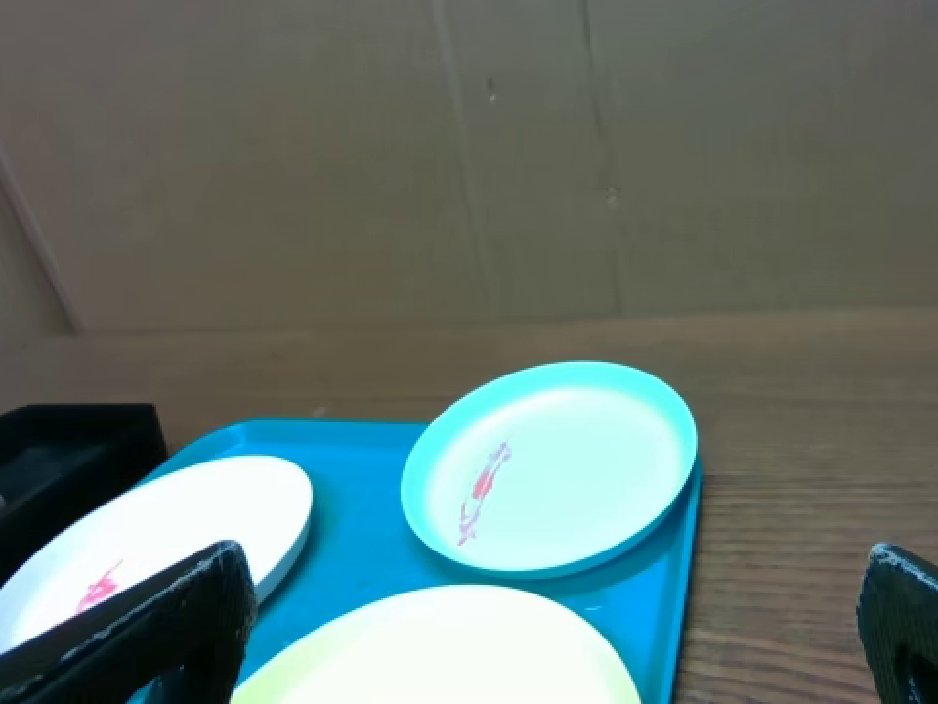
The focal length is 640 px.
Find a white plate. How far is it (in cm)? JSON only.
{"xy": [235, 497], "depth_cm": 44.1}
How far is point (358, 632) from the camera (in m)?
0.305
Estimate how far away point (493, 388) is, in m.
0.468
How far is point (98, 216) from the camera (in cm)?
81.9
